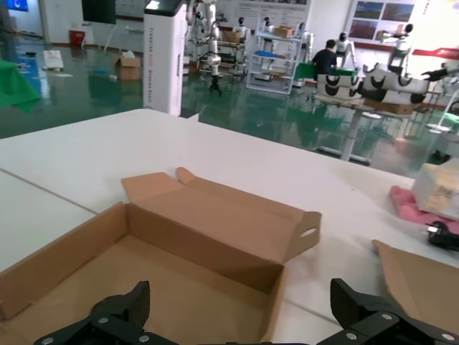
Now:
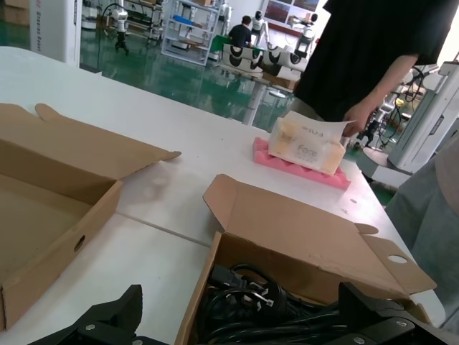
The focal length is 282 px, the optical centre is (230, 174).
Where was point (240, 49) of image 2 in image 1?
[337, 77]
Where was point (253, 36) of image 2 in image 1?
[338, 58]
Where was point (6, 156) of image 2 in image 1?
[170, 234]
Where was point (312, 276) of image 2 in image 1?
out of view
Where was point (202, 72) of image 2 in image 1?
[287, 101]
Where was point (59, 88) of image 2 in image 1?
[185, 145]
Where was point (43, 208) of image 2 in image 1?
[209, 292]
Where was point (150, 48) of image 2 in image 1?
[235, 83]
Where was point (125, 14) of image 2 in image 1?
[219, 59]
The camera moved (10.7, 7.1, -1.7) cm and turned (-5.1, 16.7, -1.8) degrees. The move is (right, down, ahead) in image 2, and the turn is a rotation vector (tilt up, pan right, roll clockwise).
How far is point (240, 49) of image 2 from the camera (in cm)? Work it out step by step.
In image 1: (337, 77)
Lens distortion: small
With the camera's turn undone = (337, 77) rotated by (5.1, -16.7, 1.8) degrees = (255, 57)
Disparity in x = 255 - 240 = 15 px
Pixels from centre = 255 - 230 = 25 px
Depth = (focal length * move right - pixels from centre * move ahead) / disparity = (282 * 10.7 - 25 * (-1.7)) / 15 = (3017.4 - (-42.5)) / 15 = 3059.9 / 15 = 204.0 cm
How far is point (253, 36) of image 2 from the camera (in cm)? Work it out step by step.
In image 1: (338, 58)
Lens distortion: small
With the camera's turn undone = (338, 58) rotated by (5.1, -16.7, 1.8) degrees = (257, 39)
Disparity in x = 257 - 253 = 4 px, too small to triangulate
Depth: about 650.8 cm
